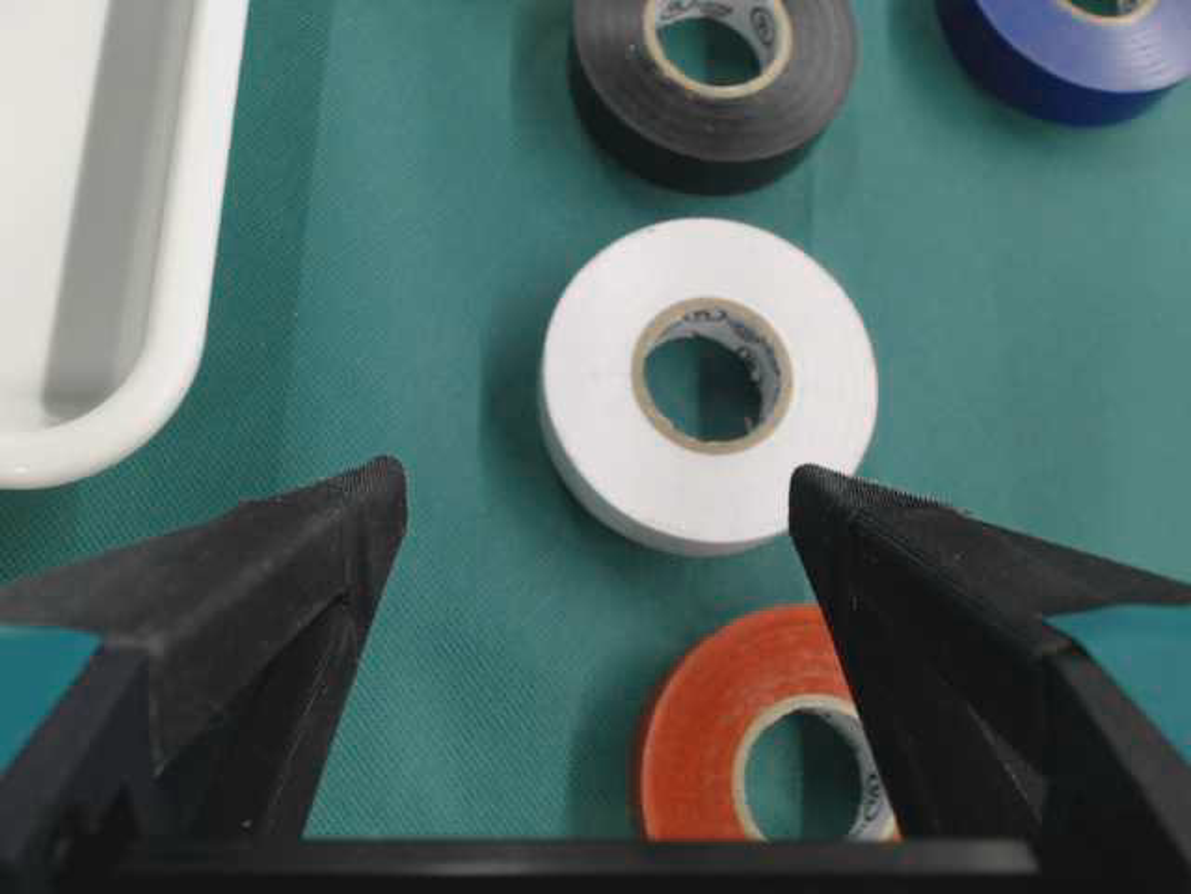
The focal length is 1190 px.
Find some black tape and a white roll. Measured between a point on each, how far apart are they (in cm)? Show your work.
Black tape: pixel (689, 140), depth ≈ 28.1 cm
White roll: pixel (730, 284), depth ≈ 27.2 cm
Difference across the image ≈ 3.6 cm
Depth difference = 28.1 - 27.2 = 0.9 cm
Distance = sqrt(difference across the image^2 + depth difference^2) = sqrt(3.6^2 + 0.9^2) = 3.7 cm
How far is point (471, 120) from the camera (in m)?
0.293
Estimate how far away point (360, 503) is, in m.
0.145
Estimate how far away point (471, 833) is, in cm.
24.9
